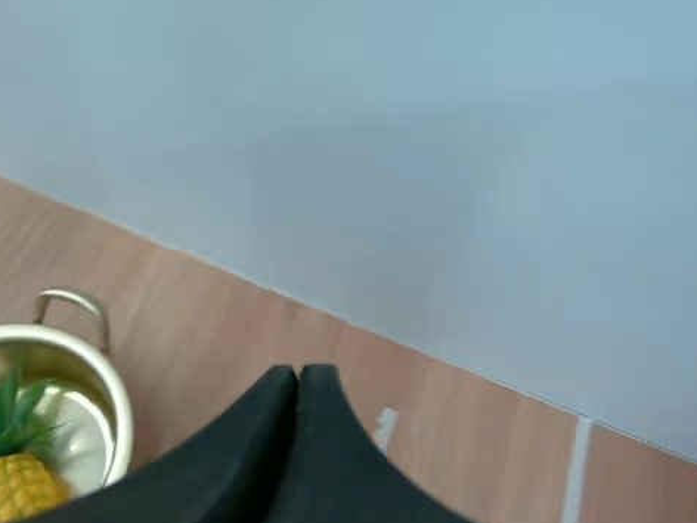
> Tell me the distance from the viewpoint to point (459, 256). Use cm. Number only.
37.4
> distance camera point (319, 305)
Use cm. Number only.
51.7
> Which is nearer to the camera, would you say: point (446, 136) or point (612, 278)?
point (446, 136)
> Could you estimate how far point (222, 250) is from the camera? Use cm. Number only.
50.1
